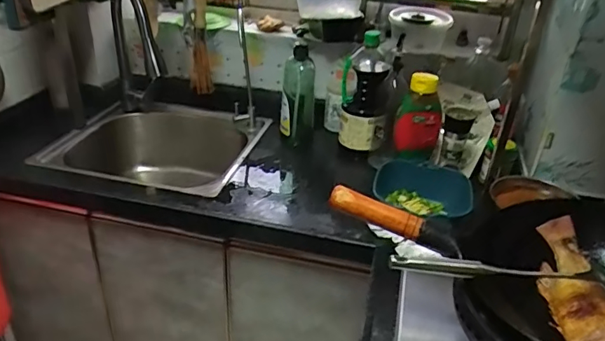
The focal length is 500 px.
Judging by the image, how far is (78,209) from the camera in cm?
106.7

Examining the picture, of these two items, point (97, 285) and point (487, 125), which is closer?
point (487, 125)

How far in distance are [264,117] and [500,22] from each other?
0.631 metres

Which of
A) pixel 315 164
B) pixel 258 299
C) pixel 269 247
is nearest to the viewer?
pixel 269 247

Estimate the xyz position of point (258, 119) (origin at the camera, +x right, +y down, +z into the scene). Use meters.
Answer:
(-0.117, -0.133, 1.308)

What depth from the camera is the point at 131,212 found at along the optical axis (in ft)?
3.407

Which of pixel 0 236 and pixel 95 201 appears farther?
pixel 0 236

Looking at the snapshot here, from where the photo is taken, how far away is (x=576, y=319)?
24.85 inches

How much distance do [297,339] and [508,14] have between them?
932mm

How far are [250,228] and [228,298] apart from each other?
244 millimetres

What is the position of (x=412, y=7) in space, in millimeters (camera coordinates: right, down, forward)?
(266, -392, 1195)

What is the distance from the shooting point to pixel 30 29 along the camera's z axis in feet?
3.625

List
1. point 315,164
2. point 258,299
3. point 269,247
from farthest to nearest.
point 315,164 > point 258,299 > point 269,247

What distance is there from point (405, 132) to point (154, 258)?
62.9cm

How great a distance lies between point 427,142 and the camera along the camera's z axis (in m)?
1.030

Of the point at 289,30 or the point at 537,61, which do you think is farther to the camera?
the point at 289,30

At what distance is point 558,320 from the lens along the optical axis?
65.1 cm

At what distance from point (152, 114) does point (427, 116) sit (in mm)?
757

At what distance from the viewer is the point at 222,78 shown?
1.344 metres

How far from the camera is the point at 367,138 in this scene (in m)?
1.122

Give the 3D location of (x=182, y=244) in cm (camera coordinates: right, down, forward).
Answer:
(-25.6, 15.8, 105.9)

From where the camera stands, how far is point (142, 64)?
1.380 m

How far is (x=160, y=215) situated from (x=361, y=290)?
17.04 inches
